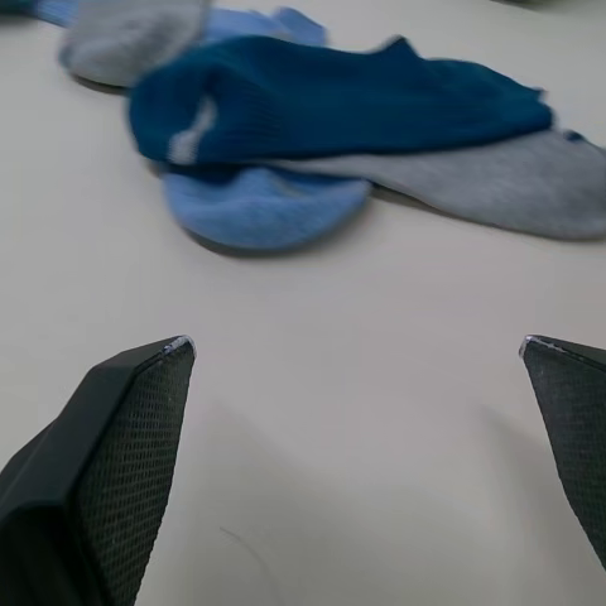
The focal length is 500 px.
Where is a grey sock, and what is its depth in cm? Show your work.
Position in the image: (116, 38)
Opposite edges: (63, 43), (192, 43)
Span in pixels = 192 - 63 = 129 px
Actual span: about 6.9 cm
Depth = focal length * actual span / span in pixels = 500 * 6.9 / 129 = 26.7 cm
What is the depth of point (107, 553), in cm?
6.2
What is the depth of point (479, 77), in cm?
26.1
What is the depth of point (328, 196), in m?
0.180
